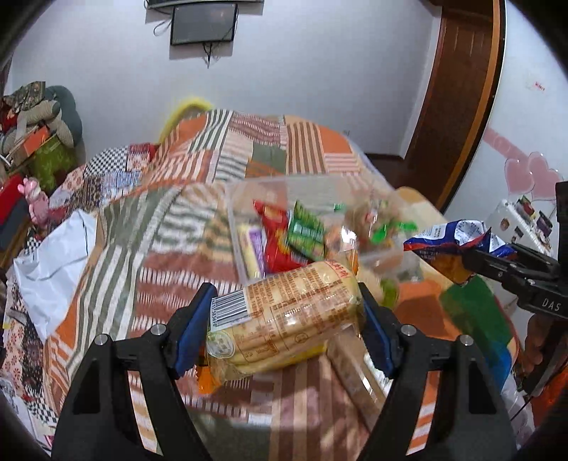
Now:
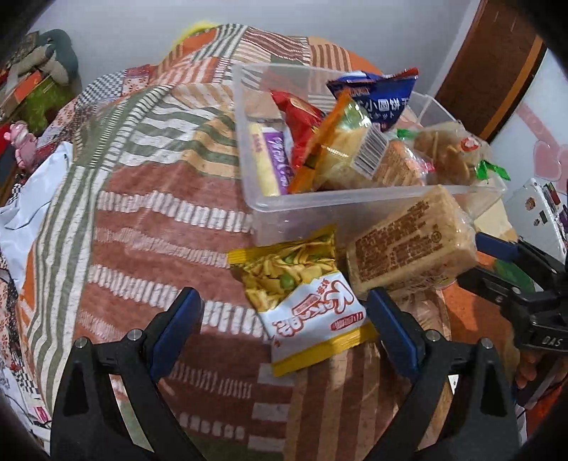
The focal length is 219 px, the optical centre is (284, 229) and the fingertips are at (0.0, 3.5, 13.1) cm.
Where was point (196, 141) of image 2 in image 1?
[205, 237]
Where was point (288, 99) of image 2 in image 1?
[263, 209]
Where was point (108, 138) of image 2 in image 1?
[139, 228]
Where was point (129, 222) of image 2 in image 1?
[166, 290]
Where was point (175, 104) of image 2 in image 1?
[185, 203]
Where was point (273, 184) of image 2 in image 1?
[256, 267]
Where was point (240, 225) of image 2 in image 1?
[238, 291]
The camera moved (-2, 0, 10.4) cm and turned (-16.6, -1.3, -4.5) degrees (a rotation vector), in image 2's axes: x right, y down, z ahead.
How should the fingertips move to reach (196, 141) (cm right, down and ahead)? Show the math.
Same point in image 1: (205, 237)
Lens distortion: too large to triangulate
Depth by eye ≈ 16.9 cm
Right of the camera ≈ -7.7 cm
Down from the camera ≈ -7.7 cm
Offset = (right, down, depth) − fingertips = (-7.7, -7.7, 16.9) − (0.0, 3.5, 13.1) = (-7.7, -11.2, 3.8) cm
Between the fingers? no
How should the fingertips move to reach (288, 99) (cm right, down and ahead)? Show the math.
Same point in image 1: (263, 209)
Lens distortion: too large to triangulate
Depth by eye ≈ 14.5 cm
Right of the camera ≈ 0.3 cm
Down from the camera ≈ -9.9 cm
Offset = (right, down, depth) − fingertips = (0.3, -9.9, 14.5) − (0.0, 3.5, 13.1) = (0.3, -13.4, 1.4) cm
Between the fingers? no
